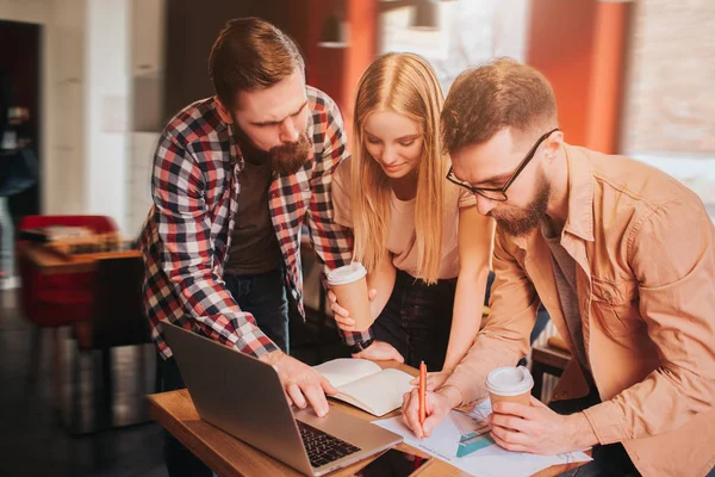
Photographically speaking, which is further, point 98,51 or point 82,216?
point 98,51

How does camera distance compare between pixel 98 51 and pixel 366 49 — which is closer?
pixel 366 49

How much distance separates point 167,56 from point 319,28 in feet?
4.83

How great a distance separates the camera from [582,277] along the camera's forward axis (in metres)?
1.50

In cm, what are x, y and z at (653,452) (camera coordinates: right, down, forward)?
(61, 44, 142)

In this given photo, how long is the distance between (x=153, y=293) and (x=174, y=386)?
1.01 ft

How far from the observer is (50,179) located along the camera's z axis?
740 cm

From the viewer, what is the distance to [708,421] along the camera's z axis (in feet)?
4.76

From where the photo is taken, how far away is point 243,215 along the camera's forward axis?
2152 millimetres

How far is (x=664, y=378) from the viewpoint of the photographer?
1346 mm

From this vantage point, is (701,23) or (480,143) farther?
(701,23)

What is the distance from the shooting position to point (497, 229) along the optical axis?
5.60 ft

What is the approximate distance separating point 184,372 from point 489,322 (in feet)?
2.53

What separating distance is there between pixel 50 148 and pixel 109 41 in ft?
5.27

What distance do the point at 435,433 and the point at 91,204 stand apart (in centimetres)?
586

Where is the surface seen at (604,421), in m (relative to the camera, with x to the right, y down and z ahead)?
(0.49, 0.36, 1.34)

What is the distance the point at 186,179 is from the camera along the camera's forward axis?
1885 mm

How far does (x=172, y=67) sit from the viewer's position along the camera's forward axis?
5809mm

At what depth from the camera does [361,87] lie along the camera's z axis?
1.84m

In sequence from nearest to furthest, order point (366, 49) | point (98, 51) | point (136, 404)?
point (136, 404)
point (366, 49)
point (98, 51)

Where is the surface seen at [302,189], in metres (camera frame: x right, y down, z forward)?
(-0.17, -0.15, 2.08)

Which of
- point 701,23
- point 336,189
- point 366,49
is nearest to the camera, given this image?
point 336,189

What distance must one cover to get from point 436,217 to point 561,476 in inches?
30.8
